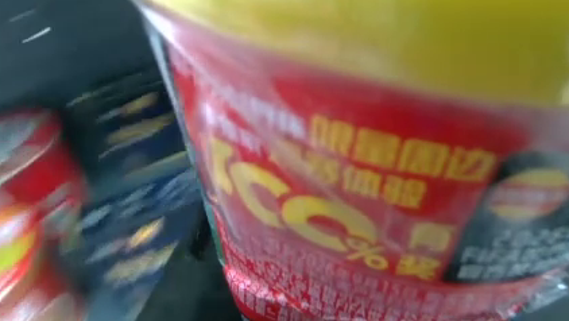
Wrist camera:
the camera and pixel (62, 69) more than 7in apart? Yes.
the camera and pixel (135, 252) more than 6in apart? Yes.
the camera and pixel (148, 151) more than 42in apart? No.
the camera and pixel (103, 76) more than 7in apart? Yes.
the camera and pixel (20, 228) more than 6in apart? Yes.
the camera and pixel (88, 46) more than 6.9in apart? Yes.
